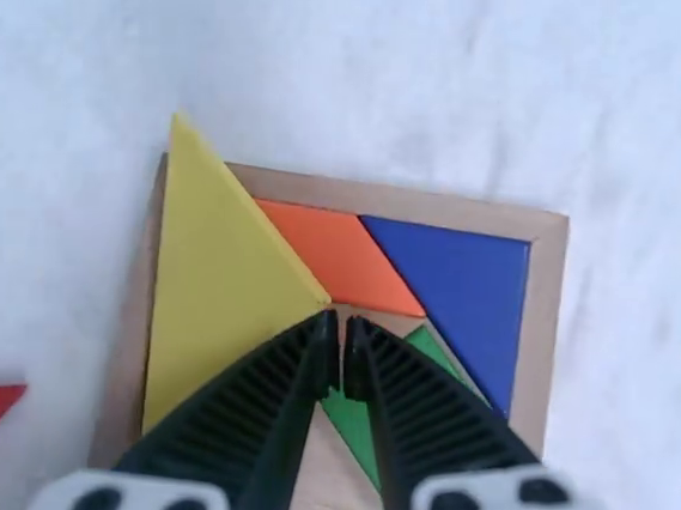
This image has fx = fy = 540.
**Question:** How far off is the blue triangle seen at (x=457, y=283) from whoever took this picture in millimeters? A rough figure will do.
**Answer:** 155

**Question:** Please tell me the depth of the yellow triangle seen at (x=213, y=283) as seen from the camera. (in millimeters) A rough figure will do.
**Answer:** 156

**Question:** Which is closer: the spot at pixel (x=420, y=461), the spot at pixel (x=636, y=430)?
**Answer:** spot at pixel (x=420, y=461)

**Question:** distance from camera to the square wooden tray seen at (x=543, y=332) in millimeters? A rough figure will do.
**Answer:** 152

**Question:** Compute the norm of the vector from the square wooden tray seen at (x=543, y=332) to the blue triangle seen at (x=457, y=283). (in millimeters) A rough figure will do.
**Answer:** 27

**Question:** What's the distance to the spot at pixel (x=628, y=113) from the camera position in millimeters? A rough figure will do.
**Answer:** 163

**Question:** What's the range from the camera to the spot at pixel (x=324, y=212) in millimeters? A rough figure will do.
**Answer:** 159

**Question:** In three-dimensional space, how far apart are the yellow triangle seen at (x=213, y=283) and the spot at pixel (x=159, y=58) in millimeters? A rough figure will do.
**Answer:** 79

